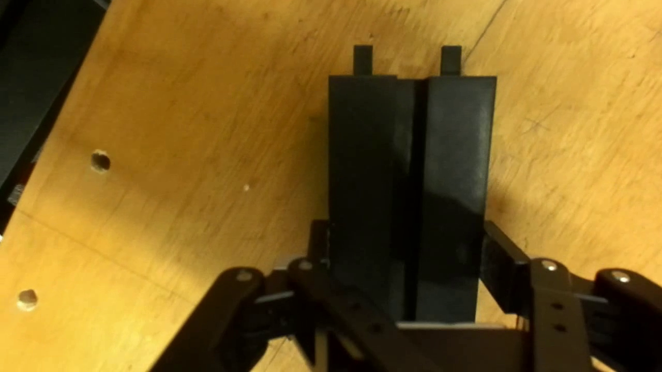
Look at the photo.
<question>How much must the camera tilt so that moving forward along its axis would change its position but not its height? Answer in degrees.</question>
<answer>80</answer>
